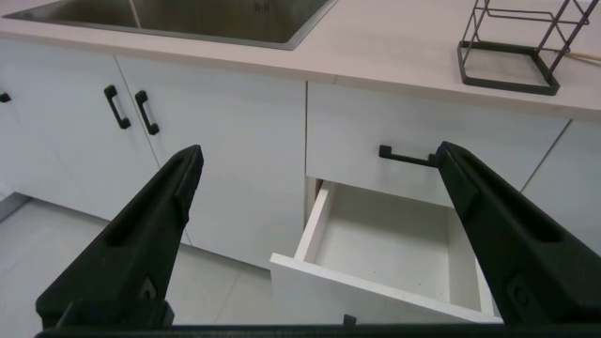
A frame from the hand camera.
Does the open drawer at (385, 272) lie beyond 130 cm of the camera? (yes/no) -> No
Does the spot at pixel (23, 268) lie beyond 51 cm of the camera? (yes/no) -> Yes
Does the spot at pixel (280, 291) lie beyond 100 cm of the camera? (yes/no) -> No
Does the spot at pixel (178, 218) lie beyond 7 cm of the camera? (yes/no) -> Yes
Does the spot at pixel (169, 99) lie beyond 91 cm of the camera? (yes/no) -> No
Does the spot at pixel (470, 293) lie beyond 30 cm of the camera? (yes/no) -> Yes
